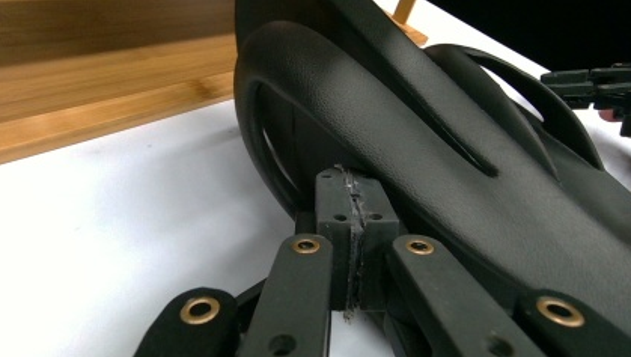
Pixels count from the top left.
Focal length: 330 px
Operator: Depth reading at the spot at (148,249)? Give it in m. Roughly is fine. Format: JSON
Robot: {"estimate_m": 0.16}
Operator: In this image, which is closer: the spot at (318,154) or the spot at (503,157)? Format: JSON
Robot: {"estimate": "spot at (503,157)"}
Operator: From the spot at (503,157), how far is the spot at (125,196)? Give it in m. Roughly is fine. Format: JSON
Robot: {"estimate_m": 0.18}
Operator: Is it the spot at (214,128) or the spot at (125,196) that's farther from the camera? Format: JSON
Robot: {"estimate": "spot at (214,128)"}
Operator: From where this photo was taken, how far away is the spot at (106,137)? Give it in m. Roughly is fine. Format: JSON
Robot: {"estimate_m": 0.20}
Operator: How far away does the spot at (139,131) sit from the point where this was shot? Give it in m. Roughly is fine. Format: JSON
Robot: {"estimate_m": 0.21}
